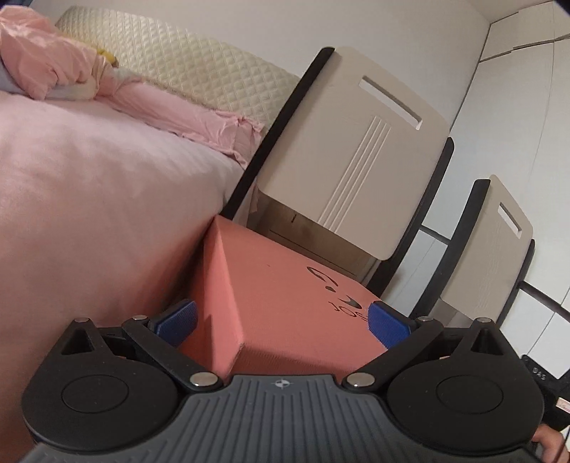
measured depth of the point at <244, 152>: 90.1 cm
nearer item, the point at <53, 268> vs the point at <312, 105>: the point at <53, 268>
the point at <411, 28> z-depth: 108.0 cm
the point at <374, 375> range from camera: 6.1 cm
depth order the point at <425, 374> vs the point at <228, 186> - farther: the point at <228, 186>
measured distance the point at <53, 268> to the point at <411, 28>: 183.3 cm
